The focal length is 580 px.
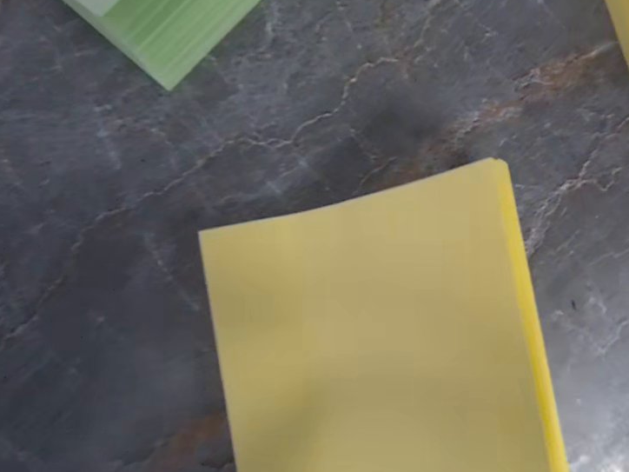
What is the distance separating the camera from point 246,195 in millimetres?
160

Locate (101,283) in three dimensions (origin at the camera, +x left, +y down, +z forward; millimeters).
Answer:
(47, 10, 158)

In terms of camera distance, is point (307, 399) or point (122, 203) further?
point (122, 203)

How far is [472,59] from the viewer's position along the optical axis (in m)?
0.165

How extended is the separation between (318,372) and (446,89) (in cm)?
8.2

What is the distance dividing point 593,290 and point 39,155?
5.83 inches

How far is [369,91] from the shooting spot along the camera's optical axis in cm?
16.4

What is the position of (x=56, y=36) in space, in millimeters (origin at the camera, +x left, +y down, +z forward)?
(59, -46, 162)

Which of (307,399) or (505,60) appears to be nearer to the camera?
(307,399)

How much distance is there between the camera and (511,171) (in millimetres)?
163

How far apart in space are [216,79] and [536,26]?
0.308ft

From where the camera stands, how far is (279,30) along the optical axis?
164 millimetres

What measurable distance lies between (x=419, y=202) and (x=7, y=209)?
9.5cm

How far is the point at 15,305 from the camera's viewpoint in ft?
0.514

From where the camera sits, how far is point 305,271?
0.461ft

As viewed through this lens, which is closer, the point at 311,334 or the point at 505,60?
the point at 311,334

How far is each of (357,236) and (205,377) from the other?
0.169 ft

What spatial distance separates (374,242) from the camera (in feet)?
0.436

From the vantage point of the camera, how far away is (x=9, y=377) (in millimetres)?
156

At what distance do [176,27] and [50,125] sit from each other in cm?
4.0

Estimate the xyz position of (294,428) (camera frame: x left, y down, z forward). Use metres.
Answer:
(0.003, 0.040, 0.140)
